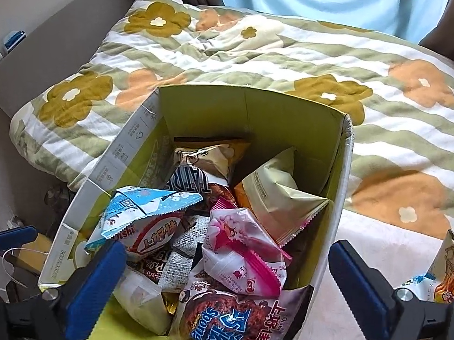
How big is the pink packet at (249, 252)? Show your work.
Physical size ≈ 6.6 cm
Endpoints: (204, 242), (284, 260)
Size in the image = sqrt((284 - 204)^2 + (260 - 242)^2) = 82 px
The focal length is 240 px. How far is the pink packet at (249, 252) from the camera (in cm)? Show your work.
Distance = focal length * physical size / size in the image = 240 * 6.6 / 82 = 19.3 cm
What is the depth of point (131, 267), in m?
0.241
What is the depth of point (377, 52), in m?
0.687
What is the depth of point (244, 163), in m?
0.323
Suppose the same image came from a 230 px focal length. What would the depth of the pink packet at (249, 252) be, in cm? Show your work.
Distance = focal length * physical size / size in the image = 230 * 6.6 / 82 = 18.5 cm
